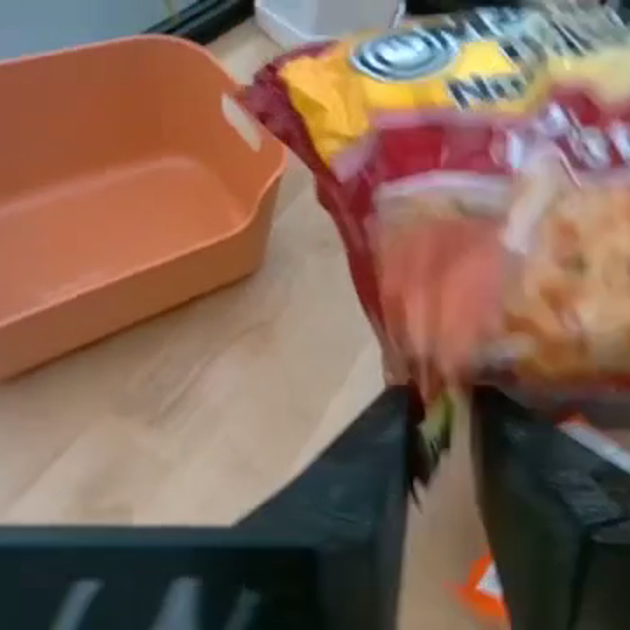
tool tip to the Maruchan logo, distance please
Answer in a sentence.
Answer:
Right now, the Maruchan logo is 7.9 cm from the gripper tips.
